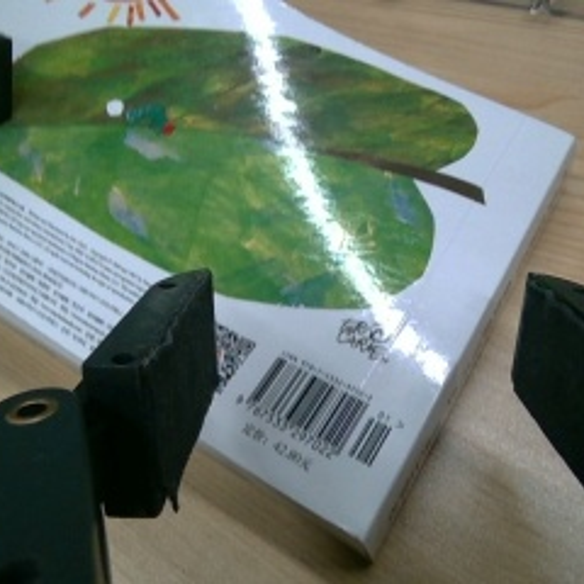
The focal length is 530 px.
**On the screen, to get to the book, which vertical direction does the barcode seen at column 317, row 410 need to take?**
up

**Does the barcode span more than 3cm in width? Write 1 for yes and 0 for no.**
0

**For a robot that picked up the barcode, which way would it carry it to reach the book, left or right in the frame?**
left

